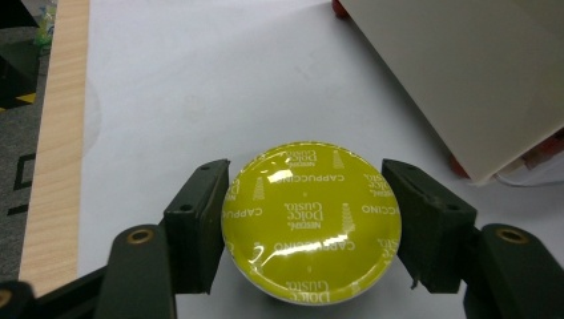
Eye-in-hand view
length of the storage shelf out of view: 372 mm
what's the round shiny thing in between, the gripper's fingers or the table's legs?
fingers
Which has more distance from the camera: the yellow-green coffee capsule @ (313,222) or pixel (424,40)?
Pixel (424,40) lies farther out.
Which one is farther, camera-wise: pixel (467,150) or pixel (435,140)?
Pixel (435,140), by depth.
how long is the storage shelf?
the storage shelf is 372 mm long.
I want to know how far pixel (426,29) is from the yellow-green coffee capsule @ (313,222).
Around 8.9 cm.
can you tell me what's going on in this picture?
a dark robot gripper is holding a yellow-green cappuccino capsule over a white surface, with a pale boxy object at the upper right.
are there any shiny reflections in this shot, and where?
yes, on the round foil lid
